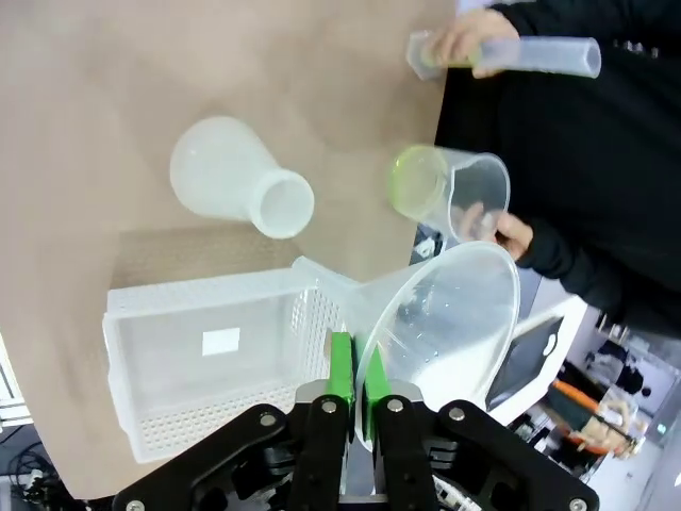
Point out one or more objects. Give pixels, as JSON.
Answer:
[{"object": "clear funnel", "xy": [452, 313]}]

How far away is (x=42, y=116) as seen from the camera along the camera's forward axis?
25.9cm

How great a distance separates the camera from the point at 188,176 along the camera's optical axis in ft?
1.087

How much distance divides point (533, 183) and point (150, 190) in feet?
1.636

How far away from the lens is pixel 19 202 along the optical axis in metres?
0.273

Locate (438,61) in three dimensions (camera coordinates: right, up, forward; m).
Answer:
(0.121, 0.254, 0.432)

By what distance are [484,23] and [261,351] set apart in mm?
515

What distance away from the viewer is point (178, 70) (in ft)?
1.057

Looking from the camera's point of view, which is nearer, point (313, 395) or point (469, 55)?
point (313, 395)

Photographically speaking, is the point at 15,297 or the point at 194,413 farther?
the point at 194,413

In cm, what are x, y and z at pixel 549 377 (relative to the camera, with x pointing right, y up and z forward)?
(99.6, -55.6, 161.7)

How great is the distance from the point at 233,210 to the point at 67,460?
435mm

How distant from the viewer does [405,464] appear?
0.257ft

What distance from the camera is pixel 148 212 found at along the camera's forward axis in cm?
36.1

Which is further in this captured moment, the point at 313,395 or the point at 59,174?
the point at 59,174

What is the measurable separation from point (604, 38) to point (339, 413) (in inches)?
24.56

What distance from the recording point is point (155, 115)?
32.8 centimetres

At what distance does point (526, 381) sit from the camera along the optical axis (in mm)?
1386
